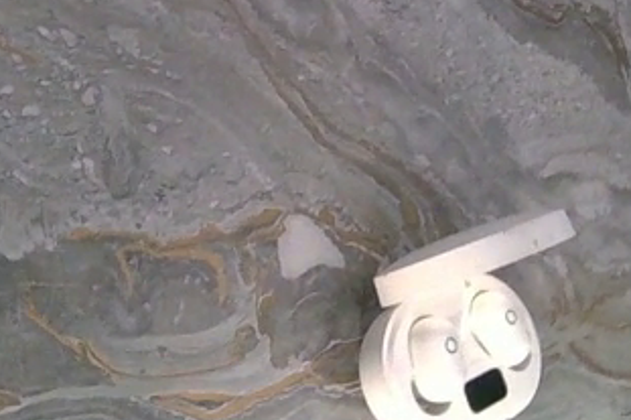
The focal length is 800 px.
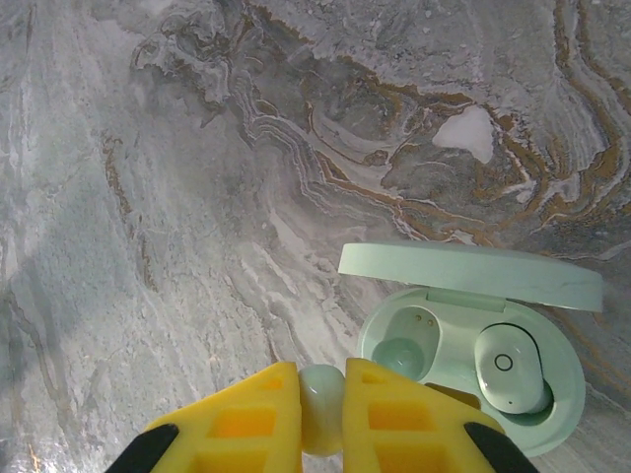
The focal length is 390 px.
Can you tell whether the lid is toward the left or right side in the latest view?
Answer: right
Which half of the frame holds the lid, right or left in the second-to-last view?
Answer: right
